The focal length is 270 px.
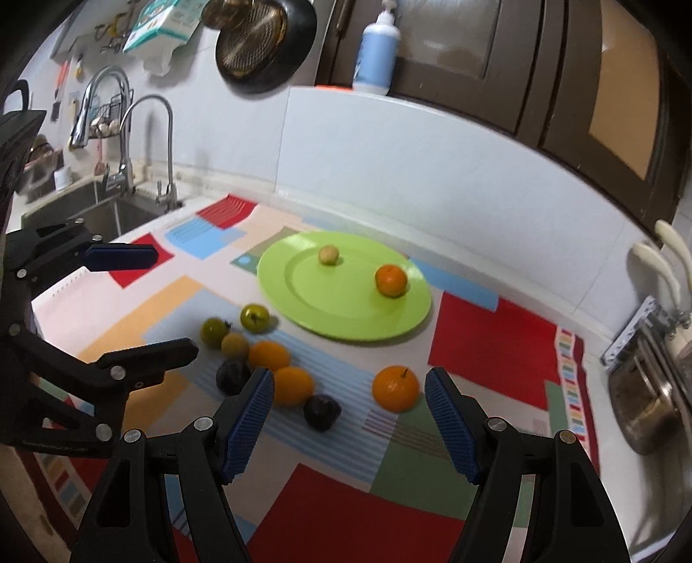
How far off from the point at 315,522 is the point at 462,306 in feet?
1.055

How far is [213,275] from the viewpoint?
304 millimetres

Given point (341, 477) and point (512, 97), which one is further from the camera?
point (512, 97)

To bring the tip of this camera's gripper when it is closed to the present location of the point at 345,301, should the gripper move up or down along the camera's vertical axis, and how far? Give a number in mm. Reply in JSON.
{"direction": "up", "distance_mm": 32}

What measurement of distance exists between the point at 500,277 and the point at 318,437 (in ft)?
1.133

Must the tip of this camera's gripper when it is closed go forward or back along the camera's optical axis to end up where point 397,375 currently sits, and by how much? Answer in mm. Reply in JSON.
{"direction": "forward", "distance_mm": 77}

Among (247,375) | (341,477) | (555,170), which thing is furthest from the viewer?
(555,170)

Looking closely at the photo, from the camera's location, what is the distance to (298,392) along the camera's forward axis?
18.7cm

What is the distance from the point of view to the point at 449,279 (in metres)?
0.387

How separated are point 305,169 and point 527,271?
1.324 feet

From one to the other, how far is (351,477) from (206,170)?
2.036ft

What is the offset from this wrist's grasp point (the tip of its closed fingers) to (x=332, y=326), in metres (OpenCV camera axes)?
(-0.018, -0.008, 0.132)

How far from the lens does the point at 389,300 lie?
1.069 feet

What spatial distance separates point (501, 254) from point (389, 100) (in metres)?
0.285

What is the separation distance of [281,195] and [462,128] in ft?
1.063

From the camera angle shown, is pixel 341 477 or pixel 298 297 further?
pixel 298 297

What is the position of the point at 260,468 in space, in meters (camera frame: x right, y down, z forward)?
(-0.064, 0.121, 0.154)

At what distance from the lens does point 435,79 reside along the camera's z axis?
1.005 feet

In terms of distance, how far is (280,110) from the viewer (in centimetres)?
36.4

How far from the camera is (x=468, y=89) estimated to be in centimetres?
29.5

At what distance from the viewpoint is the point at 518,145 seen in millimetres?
267

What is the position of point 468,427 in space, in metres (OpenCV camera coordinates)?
(0.038, 0.042, 0.073)

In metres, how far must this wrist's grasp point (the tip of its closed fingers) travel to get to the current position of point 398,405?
0.094

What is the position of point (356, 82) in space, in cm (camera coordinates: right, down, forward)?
(1.0, -33.1, 31.1)

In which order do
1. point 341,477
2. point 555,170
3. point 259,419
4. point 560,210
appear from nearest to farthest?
point 259,419
point 341,477
point 555,170
point 560,210

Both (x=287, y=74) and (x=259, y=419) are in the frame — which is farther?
(x=287, y=74)

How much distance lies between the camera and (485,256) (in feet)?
1.229
